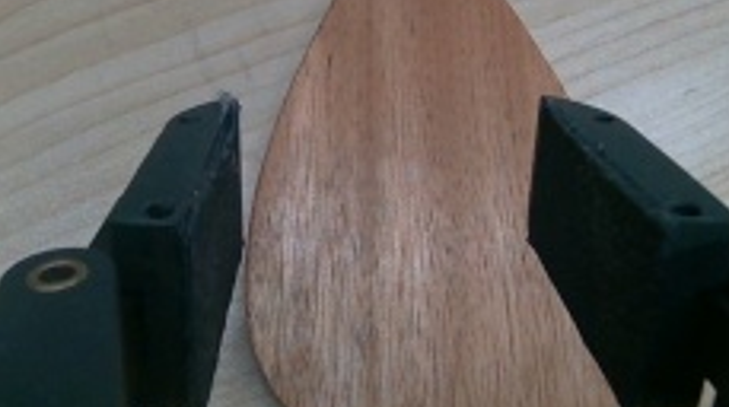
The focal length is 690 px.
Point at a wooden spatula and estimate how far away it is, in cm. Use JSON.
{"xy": [424, 360], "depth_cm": 12.5}
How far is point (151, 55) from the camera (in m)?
0.16
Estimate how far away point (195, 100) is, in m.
0.16
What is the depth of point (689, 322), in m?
0.07
